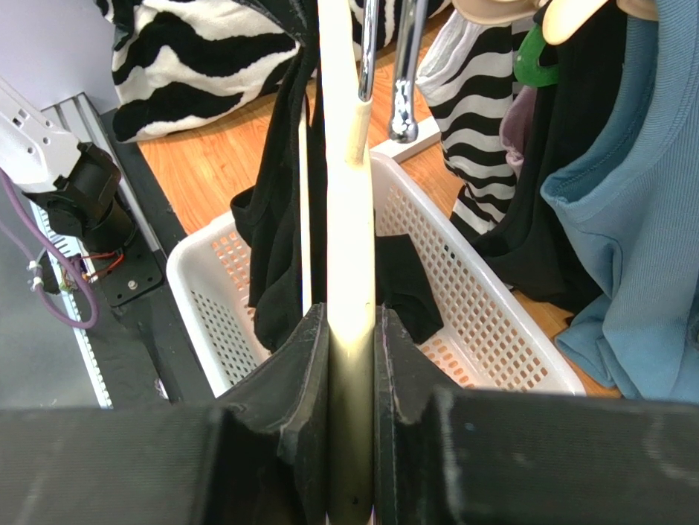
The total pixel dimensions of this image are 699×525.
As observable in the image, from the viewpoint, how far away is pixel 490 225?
0.556m

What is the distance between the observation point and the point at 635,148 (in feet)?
0.854

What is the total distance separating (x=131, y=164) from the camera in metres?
0.696

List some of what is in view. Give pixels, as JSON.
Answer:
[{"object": "cream curved hanger", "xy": [349, 252]}]

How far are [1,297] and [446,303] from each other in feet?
1.801

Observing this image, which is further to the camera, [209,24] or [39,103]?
[39,103]

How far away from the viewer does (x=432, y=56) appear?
0.325 meters

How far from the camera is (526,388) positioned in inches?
17.31

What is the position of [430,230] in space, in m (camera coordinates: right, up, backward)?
(0.083, 0.033, -0.487)

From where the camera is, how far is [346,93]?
136 millimetres

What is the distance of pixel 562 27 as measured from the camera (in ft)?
0.663

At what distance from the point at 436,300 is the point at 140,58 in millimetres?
513

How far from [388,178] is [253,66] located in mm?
286

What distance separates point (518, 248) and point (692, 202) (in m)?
0.146

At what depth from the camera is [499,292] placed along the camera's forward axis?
0.433 metres

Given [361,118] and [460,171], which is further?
[460,171]

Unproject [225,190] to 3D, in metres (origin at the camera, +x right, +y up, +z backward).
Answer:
(-0.169, 0.099, -0.656)

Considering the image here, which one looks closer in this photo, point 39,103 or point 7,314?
point 7,314
